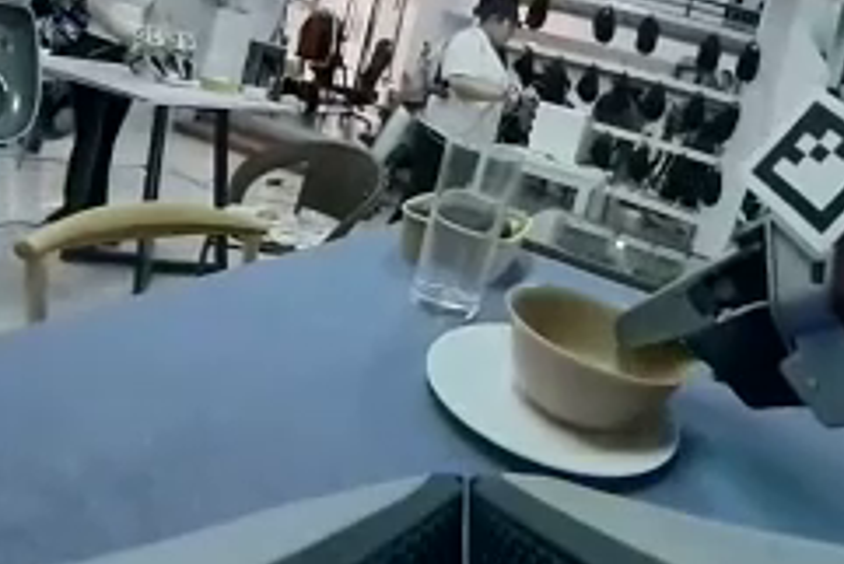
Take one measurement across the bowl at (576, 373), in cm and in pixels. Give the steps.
Physical size ≈ 9.8 cm
Opposite edges: (511, 326), (668, 404)
Size in the image = sqrt((668 - 511)^2 + (404 - 326)^2) = 175 px
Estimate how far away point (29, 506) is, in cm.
14.0
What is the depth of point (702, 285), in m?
0.282
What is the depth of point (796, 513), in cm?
24.6
